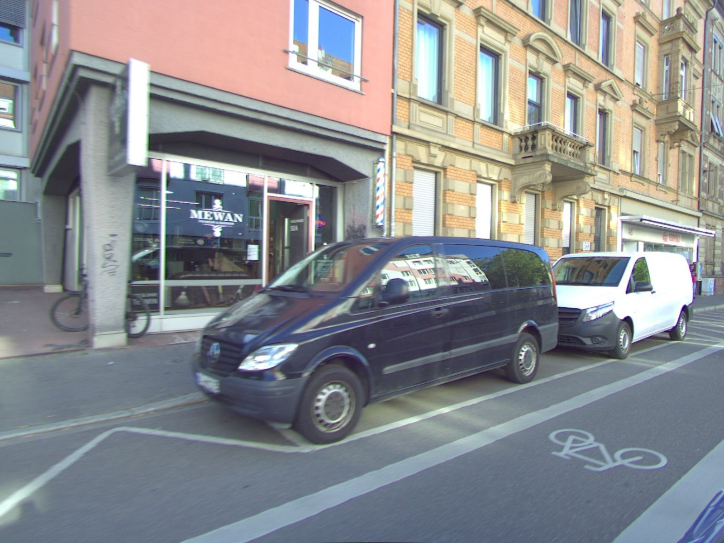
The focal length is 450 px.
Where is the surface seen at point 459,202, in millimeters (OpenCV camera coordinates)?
(2577, -1747, 11818)

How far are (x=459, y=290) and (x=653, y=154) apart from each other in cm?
2005

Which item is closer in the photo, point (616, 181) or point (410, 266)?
point (410, 266)

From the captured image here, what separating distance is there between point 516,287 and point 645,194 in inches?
674

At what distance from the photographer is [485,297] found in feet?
17.0

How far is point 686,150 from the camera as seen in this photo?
76.4ft

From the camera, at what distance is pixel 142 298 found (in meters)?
7.58

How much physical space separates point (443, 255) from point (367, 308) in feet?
4.29

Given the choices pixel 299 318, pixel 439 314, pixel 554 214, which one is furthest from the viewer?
pixel 554 214

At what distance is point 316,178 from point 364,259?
610 cm

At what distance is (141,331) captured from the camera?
7.66 metres

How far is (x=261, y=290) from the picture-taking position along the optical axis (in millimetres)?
5065

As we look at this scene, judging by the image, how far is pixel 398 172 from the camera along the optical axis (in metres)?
10.4

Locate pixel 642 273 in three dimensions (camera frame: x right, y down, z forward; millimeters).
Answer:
(5358, 34, 8430)

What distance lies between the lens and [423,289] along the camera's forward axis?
498cm

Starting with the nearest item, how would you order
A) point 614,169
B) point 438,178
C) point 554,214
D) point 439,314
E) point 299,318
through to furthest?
point 299,318
point 439,314
point 438,178
point 554,214
point 614,169

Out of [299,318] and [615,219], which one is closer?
[299,318]

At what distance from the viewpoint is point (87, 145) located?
671 centimetres

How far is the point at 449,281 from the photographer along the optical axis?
4.90 metres

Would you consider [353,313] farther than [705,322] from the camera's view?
No

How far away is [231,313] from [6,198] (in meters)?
16.5

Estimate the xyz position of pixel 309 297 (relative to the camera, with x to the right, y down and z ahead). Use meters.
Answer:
(-0.48, 0.23, 4.15)

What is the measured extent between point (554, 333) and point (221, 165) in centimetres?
668
